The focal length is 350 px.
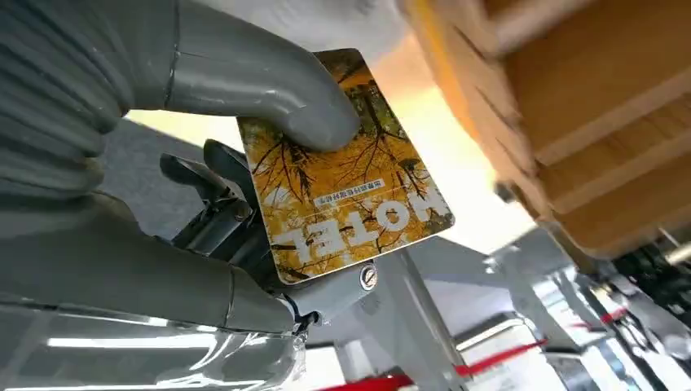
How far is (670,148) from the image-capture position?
12.7cm

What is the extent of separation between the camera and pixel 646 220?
0.480ft

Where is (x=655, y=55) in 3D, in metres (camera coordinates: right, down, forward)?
(0.102, -0.047, 0.115)

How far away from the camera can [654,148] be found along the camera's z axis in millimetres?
127

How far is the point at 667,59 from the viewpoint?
4.45 inches

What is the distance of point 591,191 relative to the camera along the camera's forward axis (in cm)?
13.5

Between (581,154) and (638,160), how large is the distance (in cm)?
1.8

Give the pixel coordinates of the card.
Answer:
[346,171]

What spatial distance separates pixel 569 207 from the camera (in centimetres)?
14.0

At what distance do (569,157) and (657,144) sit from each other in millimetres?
27

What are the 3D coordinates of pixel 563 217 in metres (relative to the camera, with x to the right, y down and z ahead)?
(0.100, 0.009, 0.161)

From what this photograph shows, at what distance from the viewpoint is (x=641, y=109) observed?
0.12 m

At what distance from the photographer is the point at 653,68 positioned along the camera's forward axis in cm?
11.4

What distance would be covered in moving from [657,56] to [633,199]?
0.06 meters
